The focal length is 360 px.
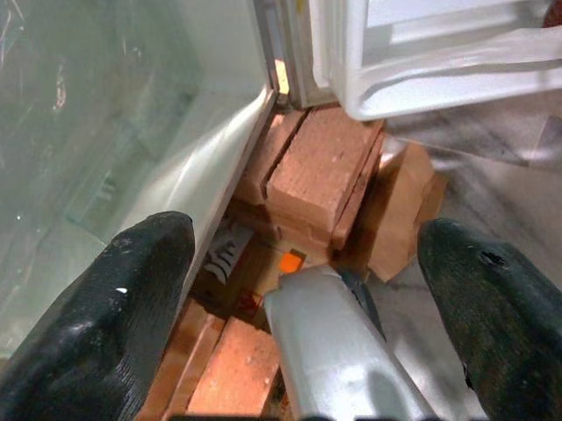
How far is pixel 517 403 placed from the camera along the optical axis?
64 mm

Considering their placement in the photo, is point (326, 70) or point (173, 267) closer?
point (173, 267)

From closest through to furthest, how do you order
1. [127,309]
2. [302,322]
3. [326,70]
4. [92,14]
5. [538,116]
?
[127,309] → [302,322] → [92,14] → [326,70] → [538,116]

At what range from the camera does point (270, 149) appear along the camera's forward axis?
0.467 meters

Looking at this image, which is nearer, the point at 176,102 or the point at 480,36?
the point at 480,36

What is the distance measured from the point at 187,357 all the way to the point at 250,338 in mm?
90

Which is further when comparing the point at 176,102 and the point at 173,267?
the point at 176,102

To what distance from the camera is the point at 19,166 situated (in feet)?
0.880

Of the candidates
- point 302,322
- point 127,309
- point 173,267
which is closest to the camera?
point 127,309

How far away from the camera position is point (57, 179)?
0.994 feet

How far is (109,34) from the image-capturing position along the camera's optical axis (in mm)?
314

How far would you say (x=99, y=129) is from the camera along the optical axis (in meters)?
0.334

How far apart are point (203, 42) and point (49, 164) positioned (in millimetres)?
213

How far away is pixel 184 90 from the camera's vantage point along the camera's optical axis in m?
0.433

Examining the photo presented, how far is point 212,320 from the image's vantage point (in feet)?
1.504

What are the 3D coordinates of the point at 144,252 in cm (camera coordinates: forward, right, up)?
(7.1, -2.8, -0.8)

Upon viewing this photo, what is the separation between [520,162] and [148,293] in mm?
740

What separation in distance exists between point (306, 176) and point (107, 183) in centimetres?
22.6

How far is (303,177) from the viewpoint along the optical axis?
44.6 cm

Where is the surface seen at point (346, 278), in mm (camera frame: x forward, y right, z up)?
(268, 48, -51)

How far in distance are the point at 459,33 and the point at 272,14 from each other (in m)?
0.175

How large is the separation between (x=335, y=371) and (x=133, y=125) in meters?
0.315

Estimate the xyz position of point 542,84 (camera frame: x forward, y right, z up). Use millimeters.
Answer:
(332, 247, 120)
